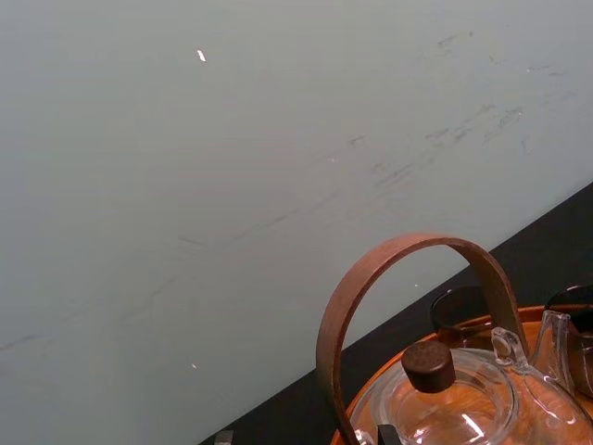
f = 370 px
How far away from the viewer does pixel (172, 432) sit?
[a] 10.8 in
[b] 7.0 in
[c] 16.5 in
c
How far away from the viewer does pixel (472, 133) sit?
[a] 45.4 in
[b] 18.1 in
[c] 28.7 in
b
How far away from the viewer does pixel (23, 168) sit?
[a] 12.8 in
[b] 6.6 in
a
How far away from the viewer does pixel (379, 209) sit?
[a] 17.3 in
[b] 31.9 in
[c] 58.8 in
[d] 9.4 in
a
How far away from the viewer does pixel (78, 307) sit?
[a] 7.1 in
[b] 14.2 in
b
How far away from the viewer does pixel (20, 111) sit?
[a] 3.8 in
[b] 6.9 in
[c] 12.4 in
c
